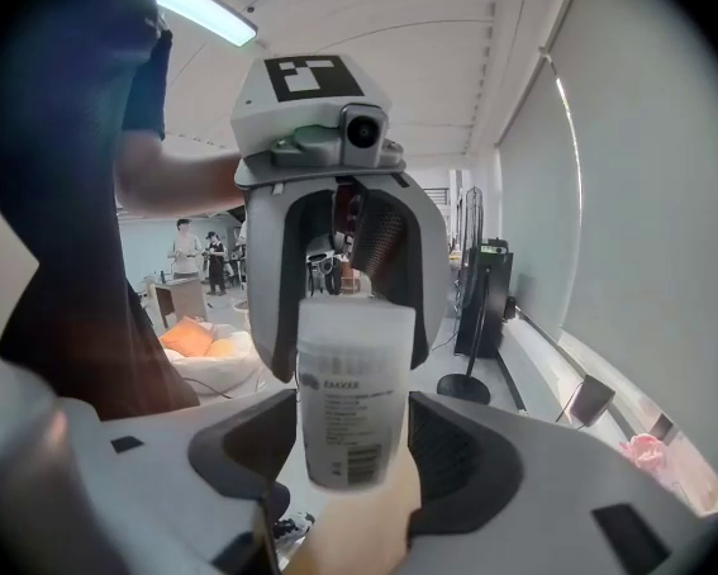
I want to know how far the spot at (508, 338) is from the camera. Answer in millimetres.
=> 1439 mm
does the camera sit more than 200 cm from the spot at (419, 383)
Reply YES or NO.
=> NO
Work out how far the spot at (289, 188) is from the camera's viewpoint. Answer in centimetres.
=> 10.2 cm
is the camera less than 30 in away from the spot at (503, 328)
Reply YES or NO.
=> NO
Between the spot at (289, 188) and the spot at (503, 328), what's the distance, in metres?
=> 2.109 m
